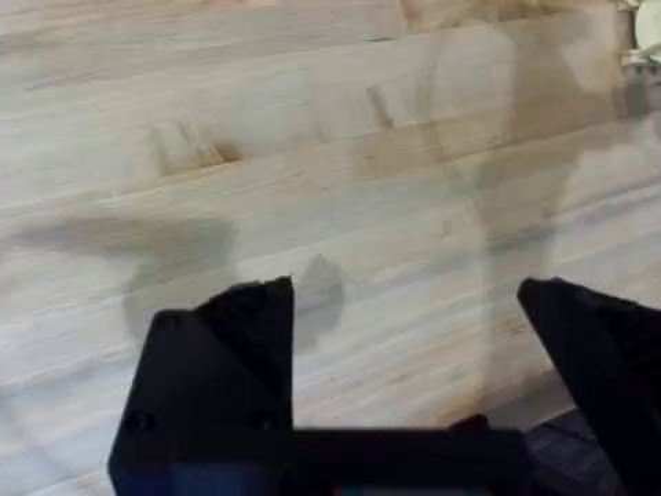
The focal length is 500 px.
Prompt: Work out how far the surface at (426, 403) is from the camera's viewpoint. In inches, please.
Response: Approximately 20.9 inches

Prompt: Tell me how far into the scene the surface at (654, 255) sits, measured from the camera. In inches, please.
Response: Approximately 25.9 inches

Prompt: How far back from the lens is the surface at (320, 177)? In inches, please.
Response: Approximately 19.4 inches

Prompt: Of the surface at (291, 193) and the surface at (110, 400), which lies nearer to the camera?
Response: The surface at (110, 400)

